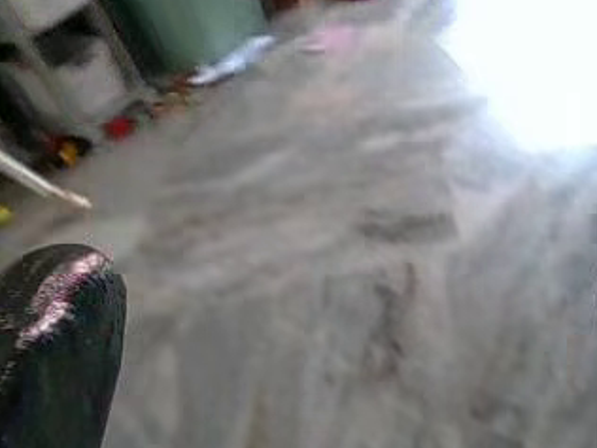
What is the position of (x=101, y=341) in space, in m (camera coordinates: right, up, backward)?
(-0.023, -0.014, -0.092)

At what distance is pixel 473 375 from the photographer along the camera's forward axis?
1060mm

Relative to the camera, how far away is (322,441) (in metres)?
1.06

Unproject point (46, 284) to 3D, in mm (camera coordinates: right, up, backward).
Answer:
(-28, -7, -86)

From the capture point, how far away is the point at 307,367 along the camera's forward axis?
3.884 feet

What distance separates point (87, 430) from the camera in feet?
0.29

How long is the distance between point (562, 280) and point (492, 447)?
30.7cm

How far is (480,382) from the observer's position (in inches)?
41.17

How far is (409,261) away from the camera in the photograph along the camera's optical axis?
4.256ft

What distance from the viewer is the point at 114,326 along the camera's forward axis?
9.8cm

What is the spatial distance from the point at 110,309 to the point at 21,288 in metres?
0.01

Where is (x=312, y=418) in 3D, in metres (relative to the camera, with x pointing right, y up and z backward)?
(0.021, -0.279, -1.096)

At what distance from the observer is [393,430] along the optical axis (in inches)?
40.65

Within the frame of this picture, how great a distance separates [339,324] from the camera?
1.24 m
